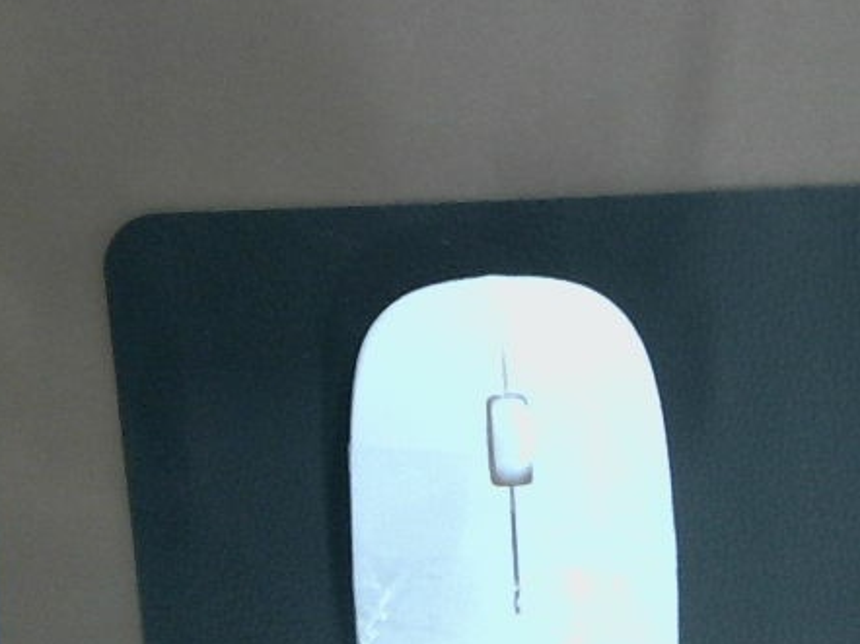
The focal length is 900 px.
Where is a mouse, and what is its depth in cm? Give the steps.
Pixel: (510, 479)
Endpoints: (351, 485), (670, 478)
Size in pixels = √((670 − 351)² + (485 − 478)²) = 319 px
True size ≈ 6.3 cm
Depth = focal length × true size ÷ size in pixels = 900 × 6.3 ÷ 319 = 17.8 cm
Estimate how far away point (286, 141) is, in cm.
17.6
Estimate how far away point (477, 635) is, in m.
0.179
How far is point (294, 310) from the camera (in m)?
0.181
